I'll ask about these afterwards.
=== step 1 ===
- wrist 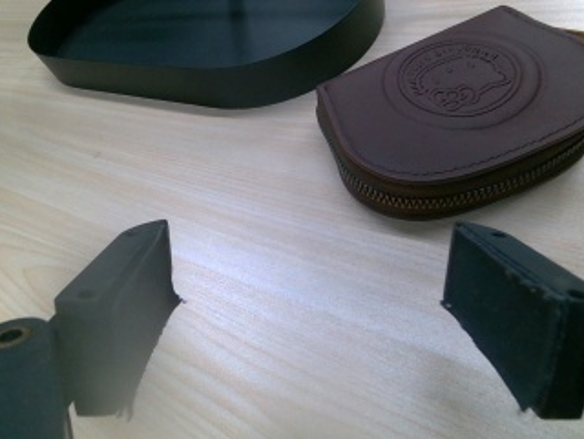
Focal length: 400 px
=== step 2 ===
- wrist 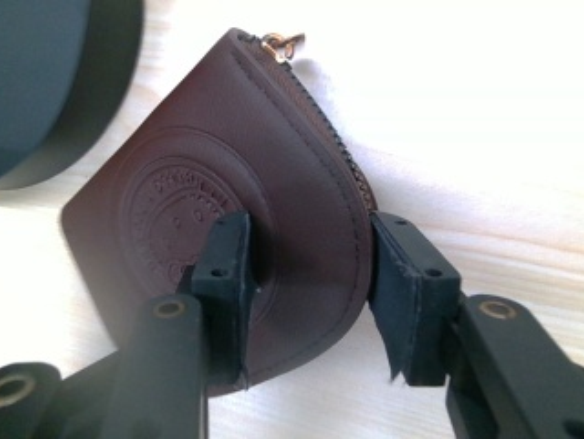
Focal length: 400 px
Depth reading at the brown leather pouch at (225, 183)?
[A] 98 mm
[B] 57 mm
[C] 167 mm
A
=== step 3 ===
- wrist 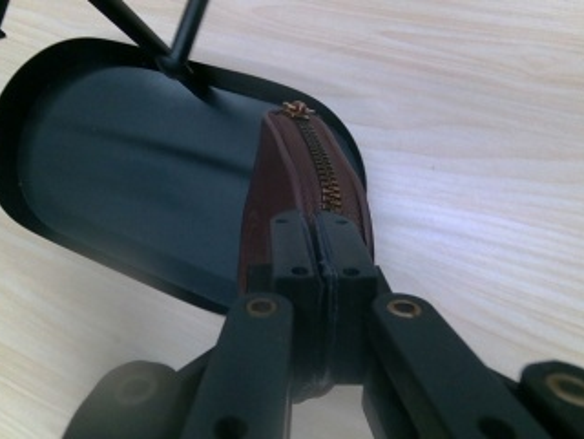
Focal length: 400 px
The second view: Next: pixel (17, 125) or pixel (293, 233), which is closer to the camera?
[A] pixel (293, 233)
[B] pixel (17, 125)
A
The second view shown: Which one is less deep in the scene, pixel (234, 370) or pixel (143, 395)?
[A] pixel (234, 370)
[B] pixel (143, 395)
B
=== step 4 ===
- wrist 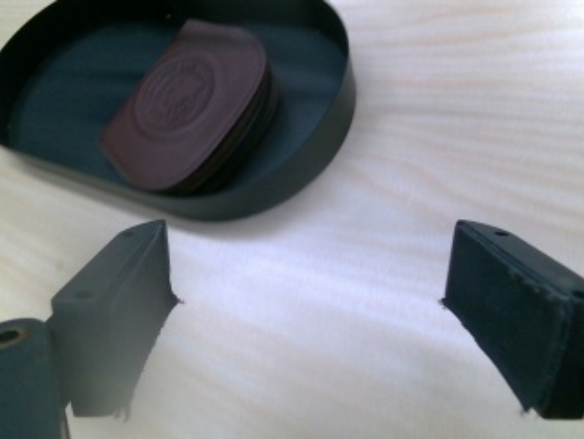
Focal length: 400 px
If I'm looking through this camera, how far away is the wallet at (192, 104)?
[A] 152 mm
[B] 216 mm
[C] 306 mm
B
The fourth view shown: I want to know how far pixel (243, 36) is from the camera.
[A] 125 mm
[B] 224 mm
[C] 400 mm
B
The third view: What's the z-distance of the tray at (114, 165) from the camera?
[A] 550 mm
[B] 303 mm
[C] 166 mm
B
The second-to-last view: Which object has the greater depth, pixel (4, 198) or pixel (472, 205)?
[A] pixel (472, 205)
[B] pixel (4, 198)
B
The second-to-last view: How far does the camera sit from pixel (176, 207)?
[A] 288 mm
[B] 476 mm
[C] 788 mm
A
